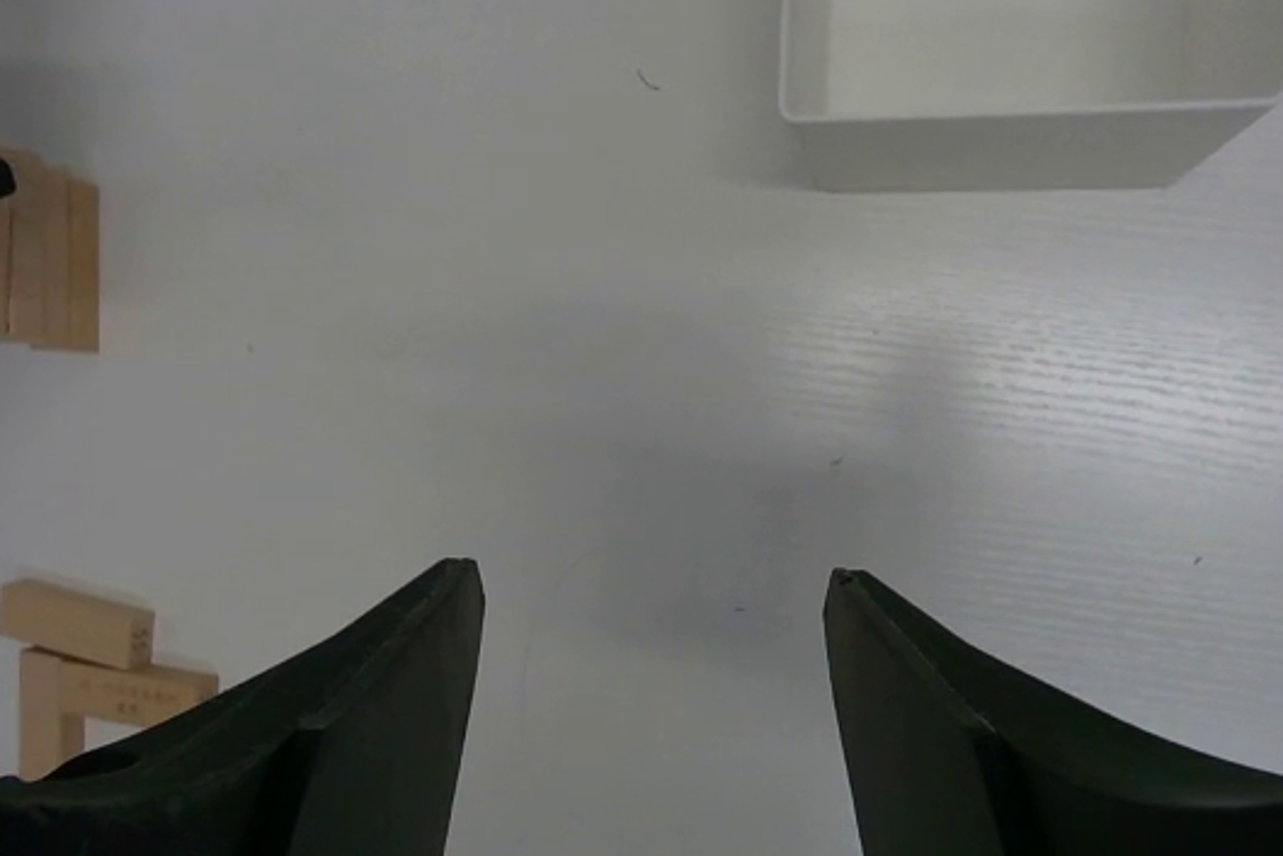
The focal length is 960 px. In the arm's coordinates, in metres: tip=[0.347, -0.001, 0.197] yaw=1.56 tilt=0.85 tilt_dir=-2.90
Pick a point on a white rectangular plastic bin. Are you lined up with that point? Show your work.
White rectangular plastic bin: at (1010, 23)
Spot straight below the gripper: (805, 491)
Error right in the picture ≈ 0.070 m
Error up in the picture ≈ 0.162 m
Picture right, in the arm's axes = (cos(yaw), sin(yaw)) = (cos(1.56), sin(1.56)) = (0.011, 1.000)
Picture up, in the arm's axes = (-sin(yaw), cos(yaw)) = (-1.000, 0.011)
Move = error right · picture right + error up · picture up = 0.070 · (0.011, 1.000) + 0.162 · (-1.000, 0.011) = (-0.161, 0.072) m
New position = tip + move = (0.347, -0.001) + (-0.161, 0.072) = (0.186, 0.071) m
Length of the move = √((-0.161)² + 0.072²) = 0.176 m
Lined up (within 0.02 m)? 0.176 ≥ 0.02, so no
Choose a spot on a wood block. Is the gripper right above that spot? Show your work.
Wood block: at (76, 624)
Spot straight below the gripper: (805, 491)
Error right in the picture ≈ -0.327 m
Error up in the picture ≈ -0.065 m
Picture right, in the arm's axes = (cos(yaw), sin(yaw)) = (cos(1.56), sin(1.56)) = (0.011, 1.000)
Picture up, in the arm's axes = (-sin(yaw), cos(yaw)) = (-1.000, 0.011)
Move = error right · picture right + error up · picture up = -0.327 · (0.011, 1.000) + (-0.065) · (-1.000, 0.011) = (0.061, -0.328) m
New position = tip + move = (0.347, -0.001) + (0.061, -0.328) = (0.408, -0.329) m
Length of the move = √(0.061² + (-0.328)²) = 0.334 m
Lined up (within 0.02 m)? 0.334 ≥ 0.02, so no
